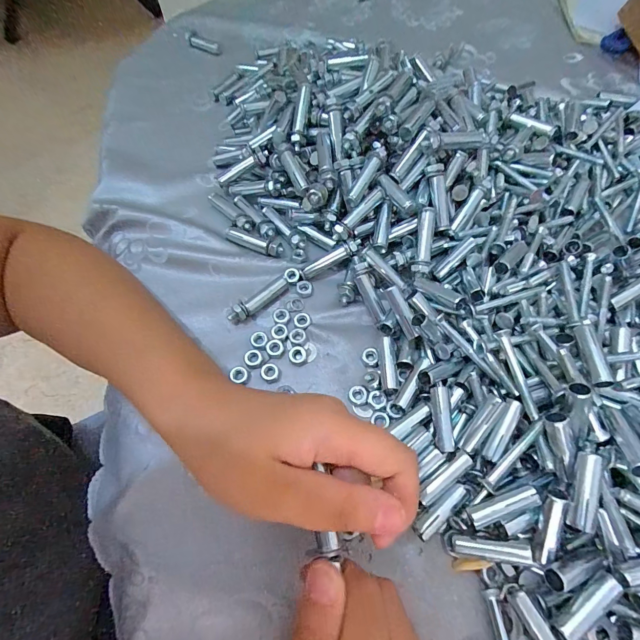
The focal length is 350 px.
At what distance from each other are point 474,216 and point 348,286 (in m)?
0.118

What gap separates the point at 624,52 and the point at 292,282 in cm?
54.1

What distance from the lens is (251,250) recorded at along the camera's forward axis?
302mm

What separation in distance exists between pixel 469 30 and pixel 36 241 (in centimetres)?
60.5

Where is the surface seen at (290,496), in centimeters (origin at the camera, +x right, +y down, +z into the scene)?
(-1.2, 7.2, 14.4)

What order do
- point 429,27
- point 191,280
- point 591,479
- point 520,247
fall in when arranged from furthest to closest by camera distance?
point 429,27, point 191,280, point 520,247, point 591,479

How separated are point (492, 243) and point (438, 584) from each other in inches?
8.95

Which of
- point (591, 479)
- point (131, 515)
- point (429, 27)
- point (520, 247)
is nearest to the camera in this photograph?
point (591, 479)

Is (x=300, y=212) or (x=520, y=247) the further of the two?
(x=300, y=212)

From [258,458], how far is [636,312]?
1.006 ft

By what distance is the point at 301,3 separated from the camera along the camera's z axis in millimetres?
491

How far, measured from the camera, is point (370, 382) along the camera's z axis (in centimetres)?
24.7

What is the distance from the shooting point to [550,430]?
0.206 meters

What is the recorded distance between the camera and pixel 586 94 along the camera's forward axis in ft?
1.375

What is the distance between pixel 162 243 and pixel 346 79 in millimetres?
218

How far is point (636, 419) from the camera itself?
0.211 metres

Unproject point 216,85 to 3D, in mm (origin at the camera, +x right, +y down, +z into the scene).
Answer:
(-116, -262, 393)

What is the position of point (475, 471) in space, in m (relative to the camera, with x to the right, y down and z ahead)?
(0.093, 0.091, 0.210)

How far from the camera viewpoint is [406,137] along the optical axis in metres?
0.276

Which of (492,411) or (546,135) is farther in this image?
(546,135)

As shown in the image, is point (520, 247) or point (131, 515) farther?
point (520, 247)

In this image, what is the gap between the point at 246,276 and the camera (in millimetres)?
291

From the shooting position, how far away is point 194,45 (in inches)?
17.91
